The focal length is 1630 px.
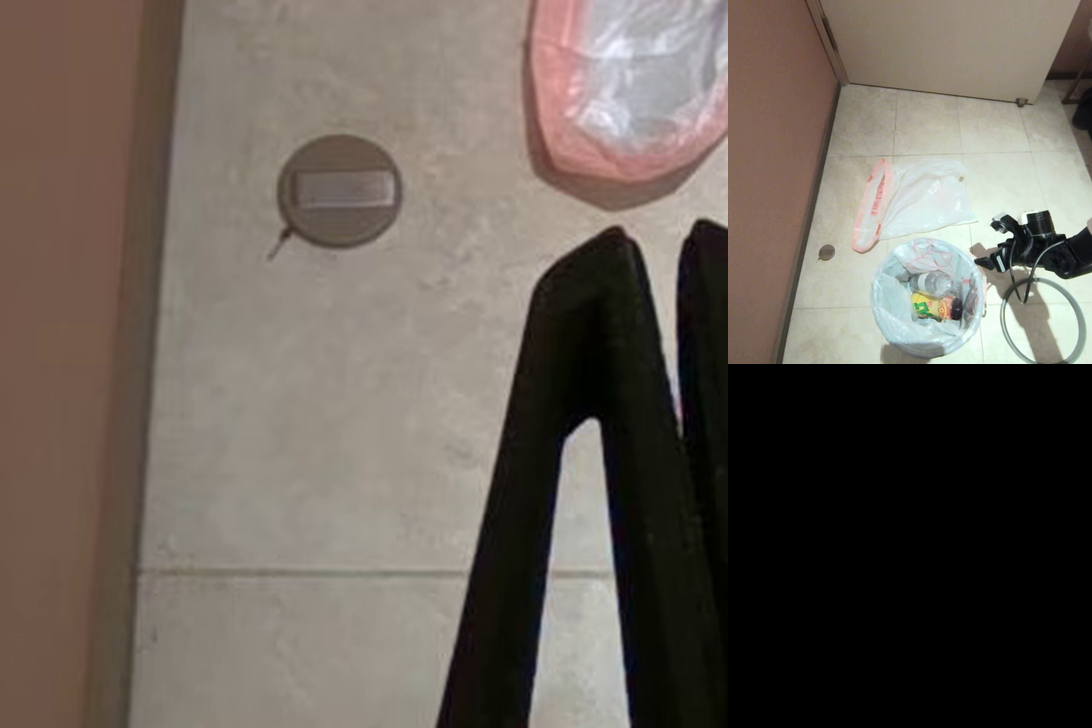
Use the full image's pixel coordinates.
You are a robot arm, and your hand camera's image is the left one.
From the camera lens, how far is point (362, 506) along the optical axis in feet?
2.34

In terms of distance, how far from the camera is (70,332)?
0.62 meters

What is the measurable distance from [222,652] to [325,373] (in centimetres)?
13.4

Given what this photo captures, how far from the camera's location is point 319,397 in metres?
0.74

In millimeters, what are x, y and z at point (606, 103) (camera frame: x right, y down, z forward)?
(118, -126, 775)

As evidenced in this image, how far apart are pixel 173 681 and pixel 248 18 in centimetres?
33.3

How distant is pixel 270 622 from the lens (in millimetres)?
696

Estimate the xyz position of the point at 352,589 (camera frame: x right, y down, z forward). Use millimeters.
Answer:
(-3, 96, 700)

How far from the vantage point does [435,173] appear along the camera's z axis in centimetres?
78.1

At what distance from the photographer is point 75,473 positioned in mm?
619

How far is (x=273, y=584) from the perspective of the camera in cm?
70.2

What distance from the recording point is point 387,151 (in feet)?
2.58

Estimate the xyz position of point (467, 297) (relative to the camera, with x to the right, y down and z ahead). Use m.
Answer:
(0.050, -0.031, 0.755)

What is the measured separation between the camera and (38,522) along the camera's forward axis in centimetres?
57.3
